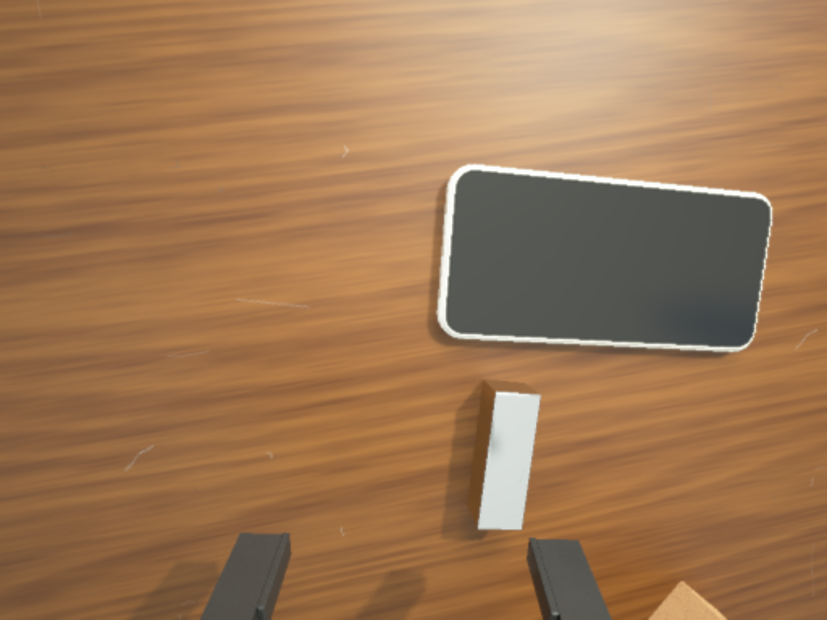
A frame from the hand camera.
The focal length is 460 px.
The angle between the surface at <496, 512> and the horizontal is 0°.
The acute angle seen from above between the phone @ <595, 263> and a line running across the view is 4°.
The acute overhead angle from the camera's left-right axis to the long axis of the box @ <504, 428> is 84°.
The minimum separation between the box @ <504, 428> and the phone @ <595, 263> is 18 mm.
